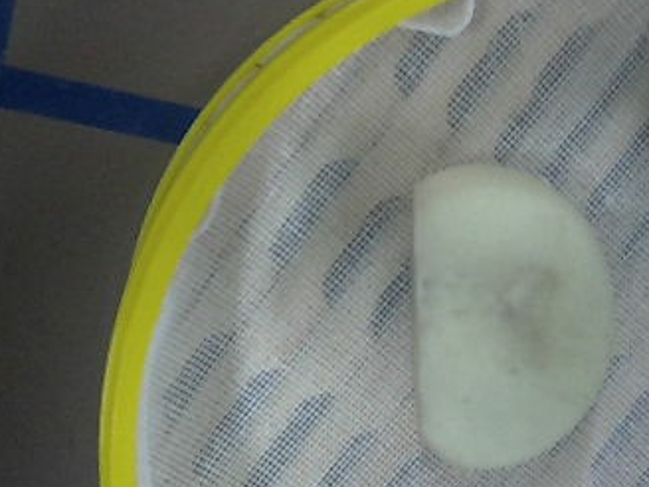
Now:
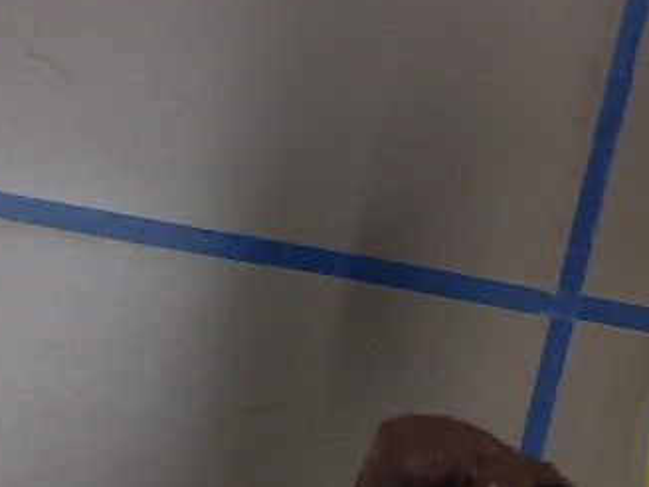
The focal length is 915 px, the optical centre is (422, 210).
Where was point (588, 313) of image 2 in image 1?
[15, 98]
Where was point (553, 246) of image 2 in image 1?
out of view
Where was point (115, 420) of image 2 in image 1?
out of view
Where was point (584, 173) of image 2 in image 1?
out of view
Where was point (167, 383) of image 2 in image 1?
out of view
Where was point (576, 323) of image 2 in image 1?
out of view
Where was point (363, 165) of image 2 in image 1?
out of view
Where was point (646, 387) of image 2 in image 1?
[121, 220]
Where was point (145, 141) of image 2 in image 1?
out of view
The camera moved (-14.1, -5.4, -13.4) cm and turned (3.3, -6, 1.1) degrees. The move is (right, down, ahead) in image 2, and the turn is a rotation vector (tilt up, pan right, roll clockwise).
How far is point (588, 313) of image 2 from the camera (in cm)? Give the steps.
Same point in image 1: (15, 98)
Lens distortion: small
Corrected for the turn = (15, 98) rotated by (-3.3, 6, -1.1) degrees = (125, 161)
Disparity in x = 125 - 588 = -463 px
Pixels from centre = 125 - 422 = -297 px
Depth = (focal length * move right - pixels from centre * move ahead) / disparity = (915 * (-14.1) - (-297) * (-13.4)) / (-463) = (-12901.5 - 3979.8) / (-463) = -16881.3 / (-463) = 36.5 cm
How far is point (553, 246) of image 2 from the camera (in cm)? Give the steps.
Same point in image 1: out of view, so can't triangulate
Depth ~ 35.8 cm
